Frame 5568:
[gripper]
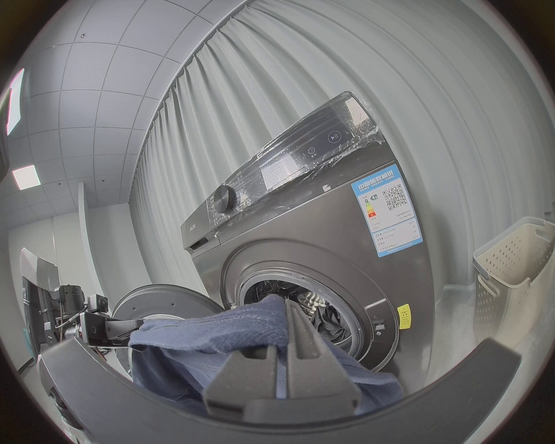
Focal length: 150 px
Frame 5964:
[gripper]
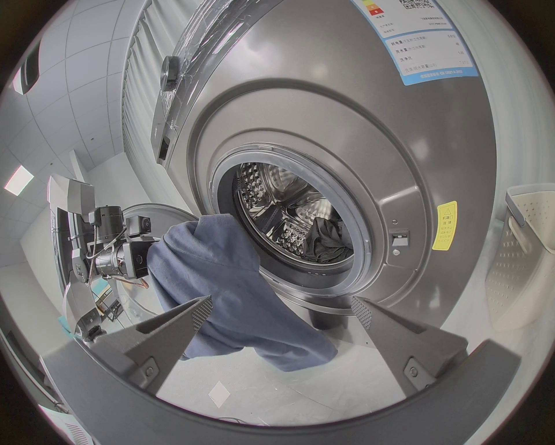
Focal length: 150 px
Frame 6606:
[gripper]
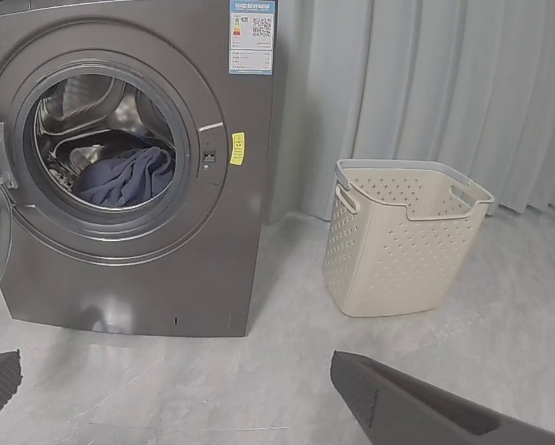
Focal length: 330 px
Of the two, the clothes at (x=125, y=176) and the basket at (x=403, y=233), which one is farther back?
basket
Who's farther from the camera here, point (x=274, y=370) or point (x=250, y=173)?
point (x=274, y=370)
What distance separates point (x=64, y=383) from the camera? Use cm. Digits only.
58.3
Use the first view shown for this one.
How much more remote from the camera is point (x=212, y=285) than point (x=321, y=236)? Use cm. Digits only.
20.6
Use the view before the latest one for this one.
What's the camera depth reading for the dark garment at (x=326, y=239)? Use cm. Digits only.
37.3
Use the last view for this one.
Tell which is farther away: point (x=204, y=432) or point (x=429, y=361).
point (x=429, y=361)
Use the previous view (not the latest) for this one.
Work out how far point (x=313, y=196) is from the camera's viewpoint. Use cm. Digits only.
51.0
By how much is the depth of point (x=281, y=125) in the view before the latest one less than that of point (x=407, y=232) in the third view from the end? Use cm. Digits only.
2.2
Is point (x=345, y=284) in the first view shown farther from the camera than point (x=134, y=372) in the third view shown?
no
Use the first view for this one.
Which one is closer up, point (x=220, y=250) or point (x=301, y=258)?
point (x=301, y=258)
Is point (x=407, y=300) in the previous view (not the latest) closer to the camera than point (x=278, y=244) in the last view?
yes
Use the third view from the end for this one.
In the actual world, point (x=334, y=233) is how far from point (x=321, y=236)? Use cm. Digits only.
2.1
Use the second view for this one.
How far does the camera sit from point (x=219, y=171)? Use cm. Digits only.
22.8
